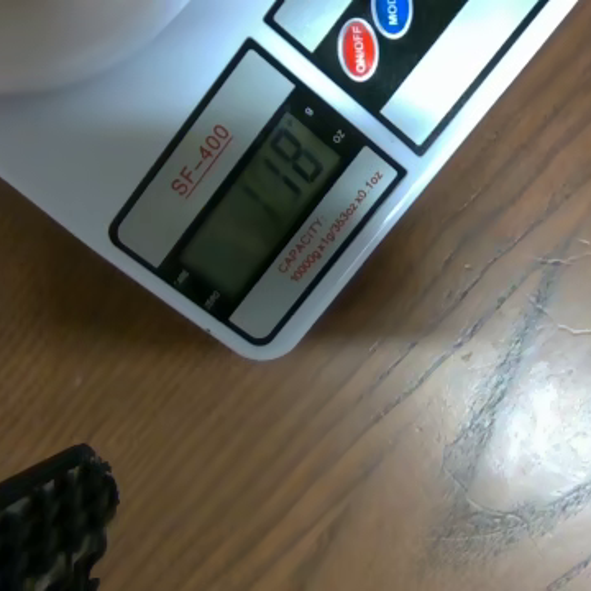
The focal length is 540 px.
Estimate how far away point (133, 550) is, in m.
0.19
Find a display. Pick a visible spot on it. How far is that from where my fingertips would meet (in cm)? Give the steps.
Where the fingertips would meet: at (360, 484), depth ≈ 9.5 cm
Display: at (255, 196), depth ≈ 15.1 cm
Forward = object depth - fingertip depth = 15.1 - 9.5 = 5.6 cm
Right of the fingertips ≈ -3.0 cm
Down from the fingertips ≈ -6.2 cm
Distance = sqrt(forward^2 + right^2 + down^2) = sqrt(5.6^2 + (-3.0)^2 + (-6.2)^2) = 8.9 cm
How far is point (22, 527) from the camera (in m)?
0.07
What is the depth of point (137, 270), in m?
0.15
